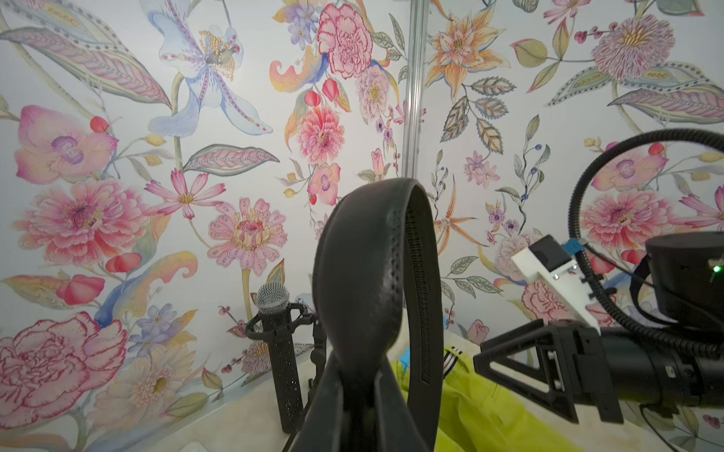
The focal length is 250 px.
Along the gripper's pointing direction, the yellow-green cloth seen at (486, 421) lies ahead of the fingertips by 12.0 centimeters.
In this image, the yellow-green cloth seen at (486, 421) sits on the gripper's right.
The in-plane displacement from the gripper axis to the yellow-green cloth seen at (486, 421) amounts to 16.6 centimeters right and 27.7 centimeters down.
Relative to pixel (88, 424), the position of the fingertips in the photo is higher.
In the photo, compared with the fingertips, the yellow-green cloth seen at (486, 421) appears lower.
